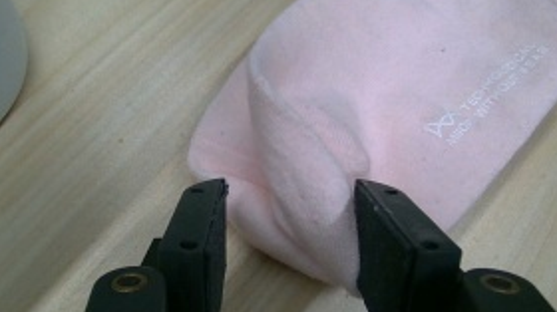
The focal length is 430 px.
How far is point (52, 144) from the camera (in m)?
0.12
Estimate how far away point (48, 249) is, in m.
0.12
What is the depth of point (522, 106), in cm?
12.2
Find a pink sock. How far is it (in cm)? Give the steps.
Position in the image: (398, 82)
Edges: (279, 17), (482, 187)
Size in pixels = sqrt((482 - 279)^2 + (187 - 17)^2) = 265 px
Physical size ≈ 7.2 cm
Depth = focal length * physical size / size in pixels = 430 * 7.2 / 265 = 11.7 cm
